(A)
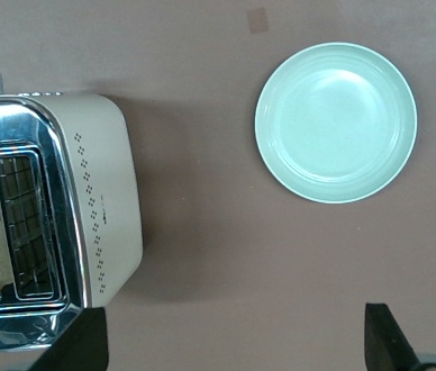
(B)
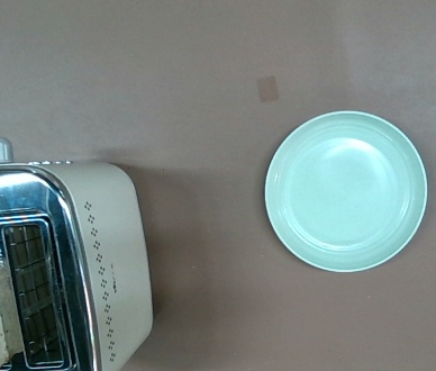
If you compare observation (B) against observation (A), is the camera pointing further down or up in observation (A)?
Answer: down
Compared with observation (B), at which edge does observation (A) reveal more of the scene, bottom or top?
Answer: bottom
